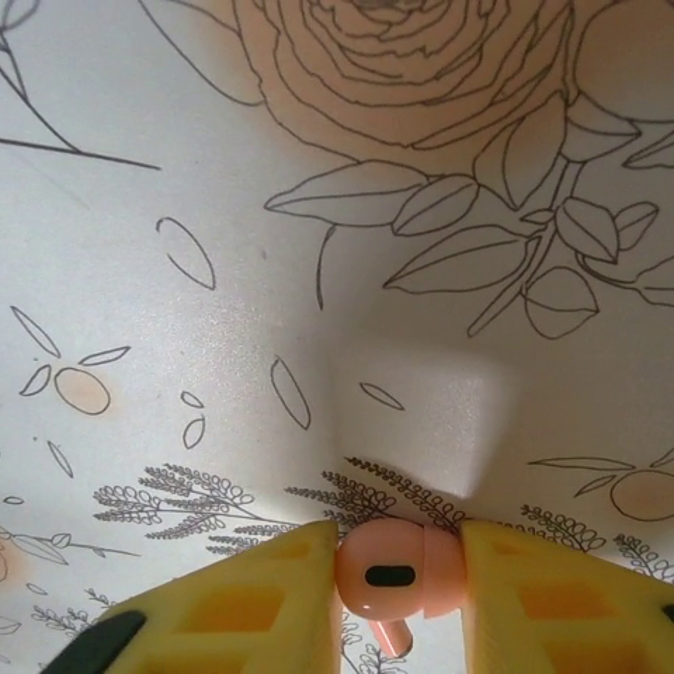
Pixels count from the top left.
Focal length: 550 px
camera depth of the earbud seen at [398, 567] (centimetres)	8.6
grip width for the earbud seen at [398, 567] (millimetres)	20
